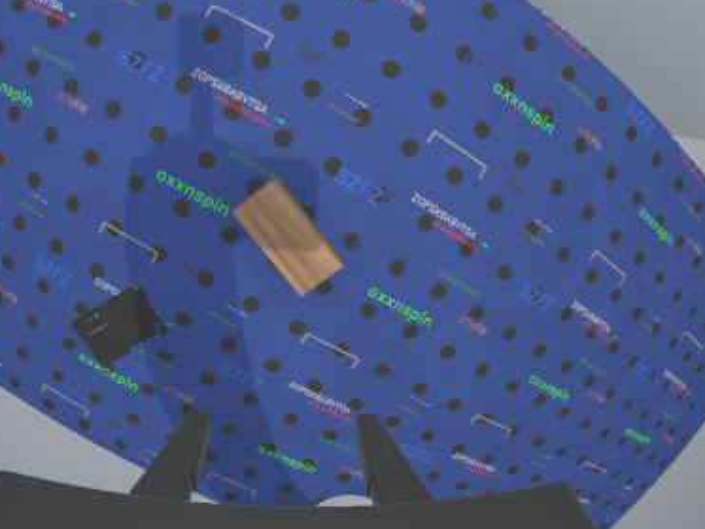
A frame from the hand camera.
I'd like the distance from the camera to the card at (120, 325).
Close to 15 in.
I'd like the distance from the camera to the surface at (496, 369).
Close to 17 in.
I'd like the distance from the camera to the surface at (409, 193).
Close to 15 in.
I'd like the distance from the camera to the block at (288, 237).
Close to 14 in.
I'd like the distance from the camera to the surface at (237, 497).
Close to 18 in.
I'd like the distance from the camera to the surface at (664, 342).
Close to 18 in.
